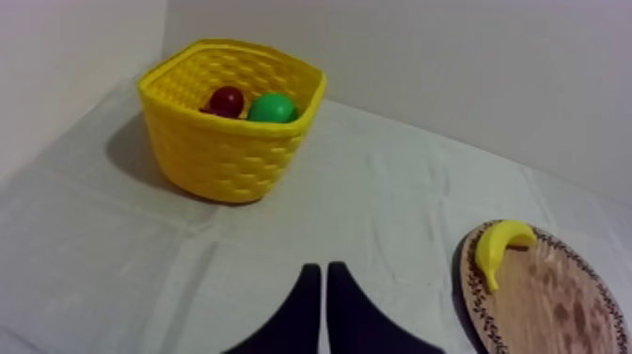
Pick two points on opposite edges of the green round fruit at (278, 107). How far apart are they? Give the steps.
Physical size ~ 5.8 cm
Edges: (250, 107), (296, 107)
Apparent size = 296 - 250 = 46 px
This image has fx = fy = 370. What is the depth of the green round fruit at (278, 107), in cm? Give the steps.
Distance = focal length * physical size / apparent size = 370 * 5.8 / 46 = 46.7 cm
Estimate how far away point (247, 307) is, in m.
0.287
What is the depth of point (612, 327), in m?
0.340
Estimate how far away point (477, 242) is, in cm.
41.4
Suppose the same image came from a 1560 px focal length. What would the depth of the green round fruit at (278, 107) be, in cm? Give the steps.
Distance = focal length * physical size / apparent size = 1560 * 5.8 / 46 = 196.7 cm
